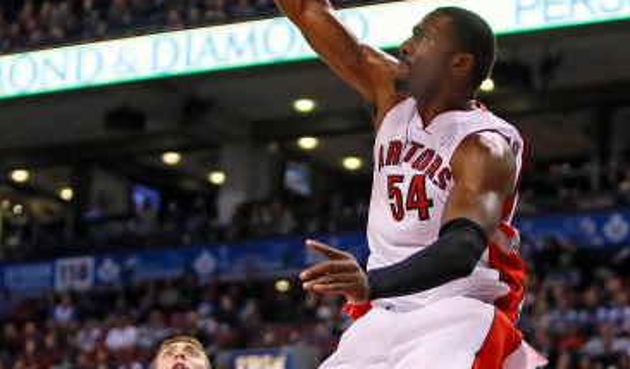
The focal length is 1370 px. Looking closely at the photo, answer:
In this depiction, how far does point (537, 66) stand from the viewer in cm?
1819

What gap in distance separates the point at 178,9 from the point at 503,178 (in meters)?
14.0

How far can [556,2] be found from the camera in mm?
15333

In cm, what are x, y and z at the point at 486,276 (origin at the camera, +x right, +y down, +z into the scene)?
(47, 25, 380)

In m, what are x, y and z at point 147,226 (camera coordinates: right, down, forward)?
(-2.37, 0.60, 19.20)

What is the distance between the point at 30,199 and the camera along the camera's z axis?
81.0 feet

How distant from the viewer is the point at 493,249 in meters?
3.86

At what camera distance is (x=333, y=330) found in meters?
14.8

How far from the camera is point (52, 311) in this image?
705 inches

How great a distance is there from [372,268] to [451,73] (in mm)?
634

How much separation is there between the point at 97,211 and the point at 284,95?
438cm

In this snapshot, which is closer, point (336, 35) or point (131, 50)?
point (336, 35)

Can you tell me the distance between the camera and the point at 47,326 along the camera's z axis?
17277 mm

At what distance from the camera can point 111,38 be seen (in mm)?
17278

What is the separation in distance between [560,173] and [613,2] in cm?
296

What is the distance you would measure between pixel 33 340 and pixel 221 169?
5.50 meters

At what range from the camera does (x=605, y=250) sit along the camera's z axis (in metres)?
15.6

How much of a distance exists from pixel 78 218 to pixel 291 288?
576cm

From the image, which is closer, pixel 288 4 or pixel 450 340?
pixel 450 340

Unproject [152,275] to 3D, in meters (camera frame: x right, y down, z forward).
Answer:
(-2.18, 1.21, 18.24)

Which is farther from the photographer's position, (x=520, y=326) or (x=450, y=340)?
(x=520, y=326)

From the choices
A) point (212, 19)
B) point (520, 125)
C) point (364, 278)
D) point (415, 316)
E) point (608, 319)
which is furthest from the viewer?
point (520, 125)

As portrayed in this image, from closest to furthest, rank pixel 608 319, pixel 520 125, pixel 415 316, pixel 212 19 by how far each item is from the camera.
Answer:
pixel 415 316 → pixel 608 319 → pixel 212 19 → pixel 520 125
